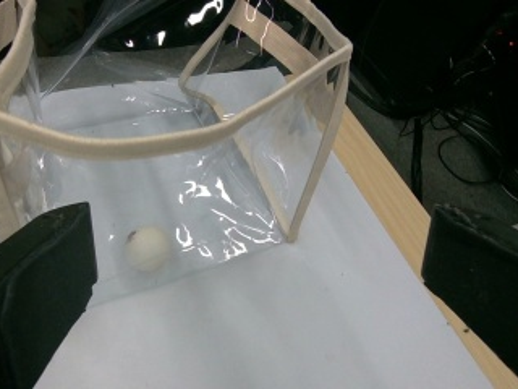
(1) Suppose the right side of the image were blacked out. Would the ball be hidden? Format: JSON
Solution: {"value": "no"}
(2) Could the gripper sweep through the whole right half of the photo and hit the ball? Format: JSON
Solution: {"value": "no"}
